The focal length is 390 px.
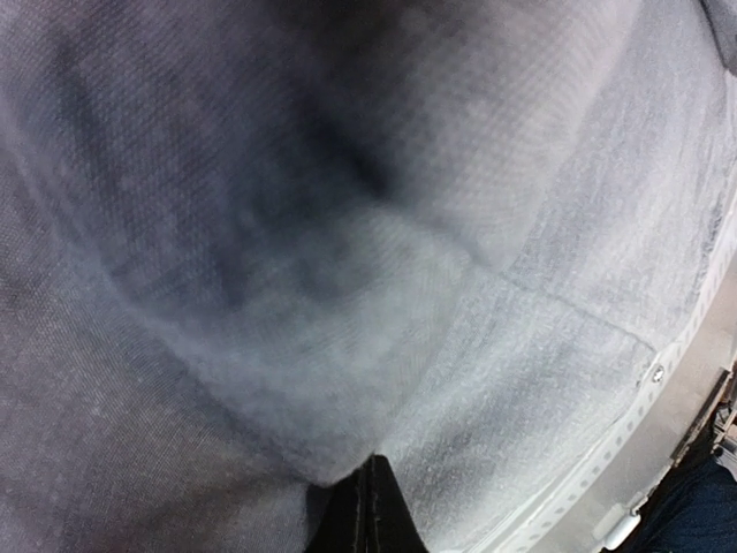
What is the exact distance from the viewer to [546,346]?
110 millimetres

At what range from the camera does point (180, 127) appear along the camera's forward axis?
5.4cm

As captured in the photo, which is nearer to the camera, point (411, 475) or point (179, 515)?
point (179, 515)

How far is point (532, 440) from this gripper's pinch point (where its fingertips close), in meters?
0.064

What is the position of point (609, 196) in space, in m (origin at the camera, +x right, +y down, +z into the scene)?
(0.078, -0.024, 0.107)

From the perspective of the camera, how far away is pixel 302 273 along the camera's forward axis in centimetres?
6.9

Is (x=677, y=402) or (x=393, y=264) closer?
(x=393, y=264)

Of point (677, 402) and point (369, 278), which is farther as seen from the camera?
point (677, 402)

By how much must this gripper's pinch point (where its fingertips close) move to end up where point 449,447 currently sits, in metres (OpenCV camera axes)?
(0.024, -0.002, 0.008)

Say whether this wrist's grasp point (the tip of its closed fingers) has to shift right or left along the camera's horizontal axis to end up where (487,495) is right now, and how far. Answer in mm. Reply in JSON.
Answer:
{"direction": "right", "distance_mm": 42}

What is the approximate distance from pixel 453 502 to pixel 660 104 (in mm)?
166

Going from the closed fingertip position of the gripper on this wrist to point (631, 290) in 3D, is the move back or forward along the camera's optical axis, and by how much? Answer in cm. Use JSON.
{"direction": "forward", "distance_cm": 3.1}

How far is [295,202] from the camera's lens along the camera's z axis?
0.066m

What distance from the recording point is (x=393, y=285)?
0.077 meters

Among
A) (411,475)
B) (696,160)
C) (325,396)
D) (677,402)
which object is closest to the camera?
(325,396)

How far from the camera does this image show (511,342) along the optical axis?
0.102 metres

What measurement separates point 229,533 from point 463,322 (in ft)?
0.260

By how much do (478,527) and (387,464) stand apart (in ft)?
0.257

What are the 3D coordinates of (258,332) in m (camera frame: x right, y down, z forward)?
(-0.019, 0.011, 0.069)

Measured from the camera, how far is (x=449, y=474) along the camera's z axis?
0.105 metres

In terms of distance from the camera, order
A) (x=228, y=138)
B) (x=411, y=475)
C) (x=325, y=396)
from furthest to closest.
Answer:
(x=411, y=475) → (x=325, y=396) → (x=228, y=138)

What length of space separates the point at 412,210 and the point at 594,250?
72mm

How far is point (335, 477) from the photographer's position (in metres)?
0.089

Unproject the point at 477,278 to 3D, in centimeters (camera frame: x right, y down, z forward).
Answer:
(2.6, 0.2, 8.9)

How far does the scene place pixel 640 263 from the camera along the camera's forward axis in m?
0.125

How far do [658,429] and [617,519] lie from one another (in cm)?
21.9

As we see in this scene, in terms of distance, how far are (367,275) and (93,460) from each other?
0.069 m
